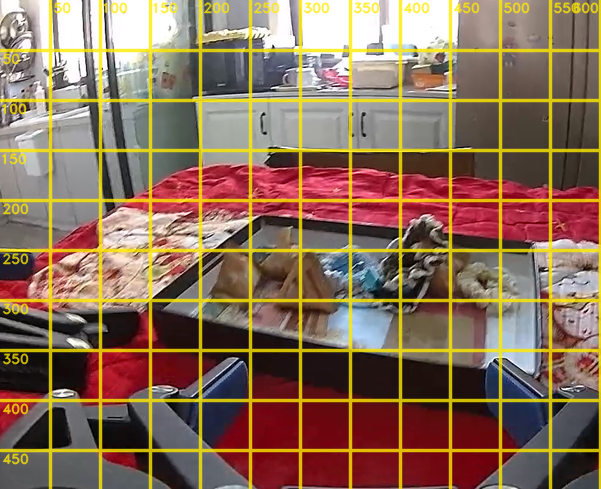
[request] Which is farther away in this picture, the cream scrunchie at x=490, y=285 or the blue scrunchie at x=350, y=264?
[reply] The blue scrunchie.
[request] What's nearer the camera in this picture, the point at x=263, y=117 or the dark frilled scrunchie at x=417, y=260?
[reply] The dark frilled scrunchie at x=417, y=260.
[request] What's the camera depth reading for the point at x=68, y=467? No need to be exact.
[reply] Roughly 0.06 m.
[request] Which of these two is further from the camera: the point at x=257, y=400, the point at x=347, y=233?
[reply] The point at x=347, y=233.
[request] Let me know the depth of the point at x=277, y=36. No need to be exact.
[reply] Roughly 2.34 m.
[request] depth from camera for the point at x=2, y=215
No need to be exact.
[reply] Roughly 3.26 m.
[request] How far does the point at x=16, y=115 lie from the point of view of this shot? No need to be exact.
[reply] Roughly 3.21 m.
